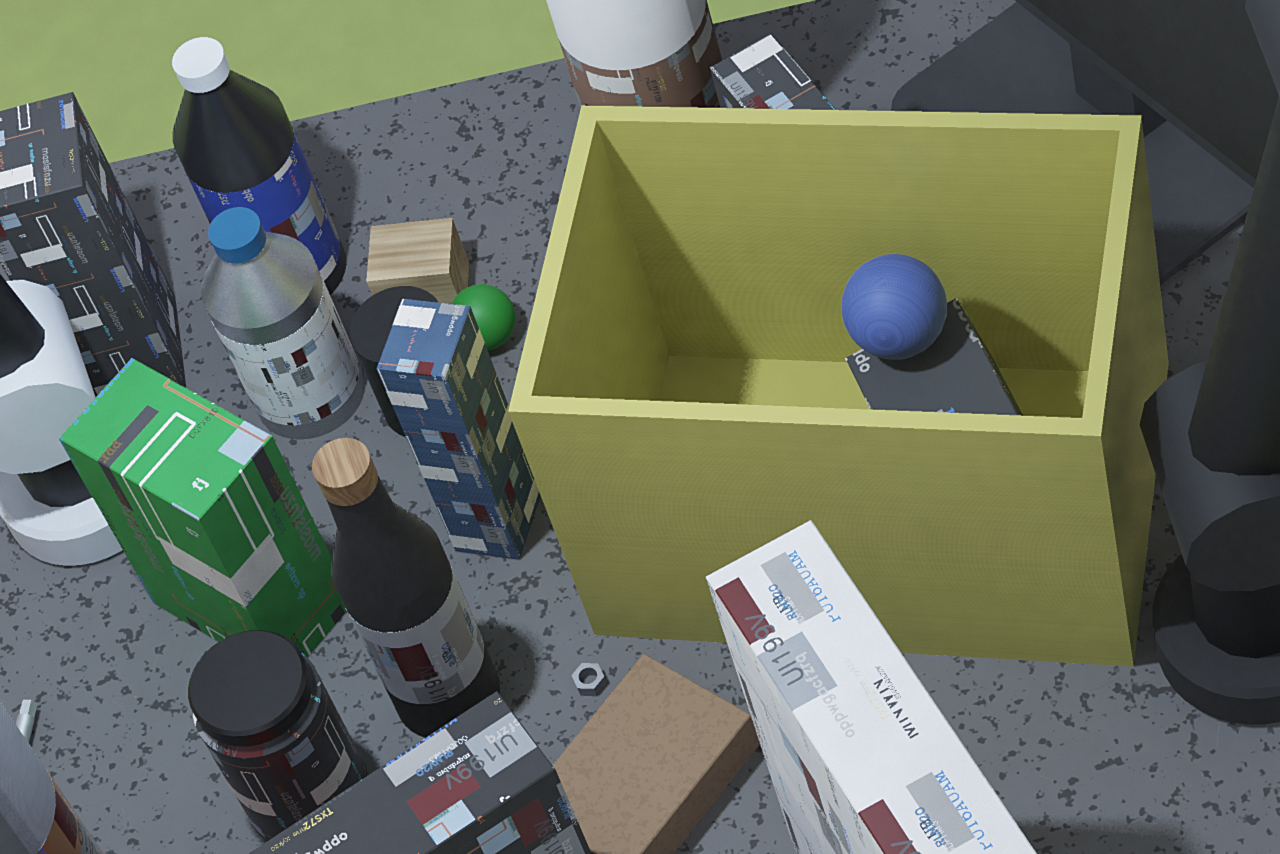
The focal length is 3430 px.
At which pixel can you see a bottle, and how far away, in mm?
[249,155], 1975 mm

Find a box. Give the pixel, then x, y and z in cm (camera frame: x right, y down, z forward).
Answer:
(83, 241), at (-31.6, -10.5, 195.0)

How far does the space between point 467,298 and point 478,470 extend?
0.171 meters

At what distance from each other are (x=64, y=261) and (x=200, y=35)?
148.6 centimetres

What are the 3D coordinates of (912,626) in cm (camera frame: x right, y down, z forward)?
(14.7, 10.7, 184.5)

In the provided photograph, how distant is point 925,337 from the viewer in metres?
1.827

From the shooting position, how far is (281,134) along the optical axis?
198.6 centimetres

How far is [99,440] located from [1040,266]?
519 millimetres

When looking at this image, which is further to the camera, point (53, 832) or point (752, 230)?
point (752, 230)

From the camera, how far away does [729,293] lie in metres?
1.949

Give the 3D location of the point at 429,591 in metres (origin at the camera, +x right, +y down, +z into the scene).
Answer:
(-0.110, 0.086, 1.790)

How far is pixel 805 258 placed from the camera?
1908 mm

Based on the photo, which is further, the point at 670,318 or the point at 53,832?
the point at 670,318

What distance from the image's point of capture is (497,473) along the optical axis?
74.86 inches

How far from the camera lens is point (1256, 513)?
5.425 ft

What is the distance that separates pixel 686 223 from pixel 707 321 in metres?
0.093

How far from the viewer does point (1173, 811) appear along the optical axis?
1786 millimetres

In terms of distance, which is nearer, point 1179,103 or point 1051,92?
point 1179,103

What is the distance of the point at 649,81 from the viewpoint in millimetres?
1952
